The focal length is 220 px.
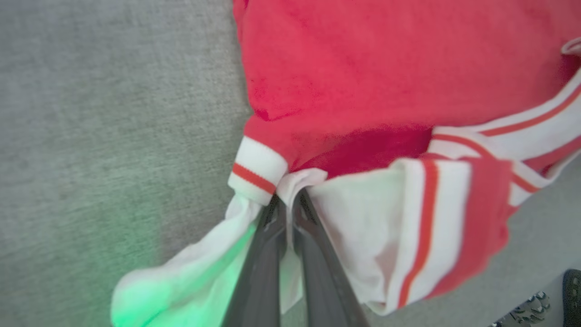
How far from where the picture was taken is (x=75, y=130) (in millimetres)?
84

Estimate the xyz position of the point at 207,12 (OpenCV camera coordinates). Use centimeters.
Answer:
(-3.5, -6.3, 9.5)

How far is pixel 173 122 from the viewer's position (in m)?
0.091

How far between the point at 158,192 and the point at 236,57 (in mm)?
66

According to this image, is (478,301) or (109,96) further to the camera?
(478,301)

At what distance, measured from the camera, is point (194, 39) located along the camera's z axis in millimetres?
93

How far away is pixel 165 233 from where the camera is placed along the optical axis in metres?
0.092

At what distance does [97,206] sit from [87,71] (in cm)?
5.4

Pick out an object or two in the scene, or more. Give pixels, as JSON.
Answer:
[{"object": "white sleeve cloth", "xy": [363, 214]}]

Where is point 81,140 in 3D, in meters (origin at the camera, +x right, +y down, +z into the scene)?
(-0.081, -0.007, 0.085)

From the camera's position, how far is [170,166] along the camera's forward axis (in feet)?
0.299

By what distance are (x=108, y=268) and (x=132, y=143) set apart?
0.052 meters

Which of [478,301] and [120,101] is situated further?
[478,301]

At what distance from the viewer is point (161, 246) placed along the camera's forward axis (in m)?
0.092

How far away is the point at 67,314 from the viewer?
0.085 metres

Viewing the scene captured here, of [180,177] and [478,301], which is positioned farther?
[478,301]

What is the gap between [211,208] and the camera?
9.6 centimetres

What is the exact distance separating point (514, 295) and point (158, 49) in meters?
0.266
